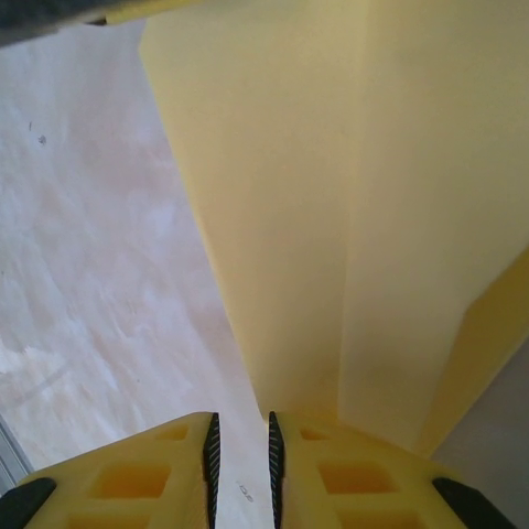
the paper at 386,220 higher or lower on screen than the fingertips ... higher
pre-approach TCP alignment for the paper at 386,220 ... 2.6 centimetres to the right, then 4.5 centimetres up
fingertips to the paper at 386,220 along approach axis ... 0.8 centimetres
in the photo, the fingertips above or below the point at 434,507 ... above
